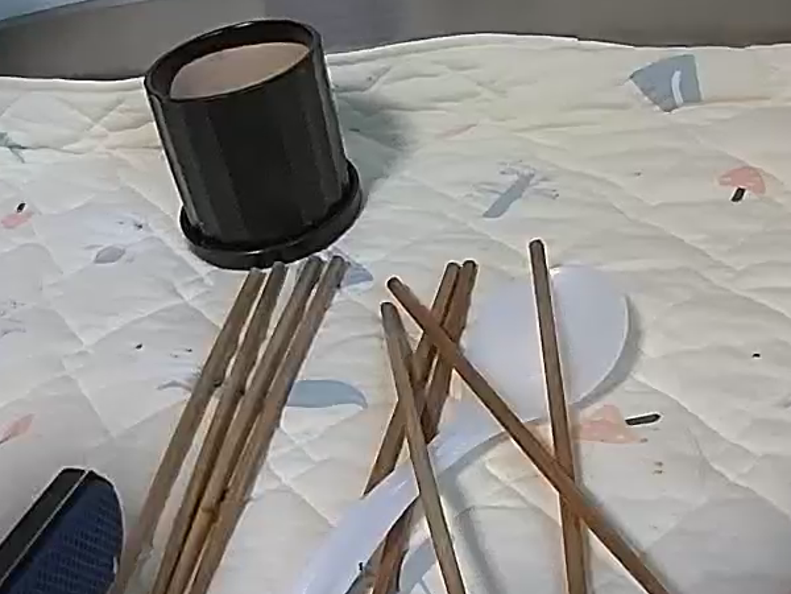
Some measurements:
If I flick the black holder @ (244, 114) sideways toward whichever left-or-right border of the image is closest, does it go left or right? left
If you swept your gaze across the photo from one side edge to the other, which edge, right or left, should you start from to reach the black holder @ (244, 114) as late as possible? right
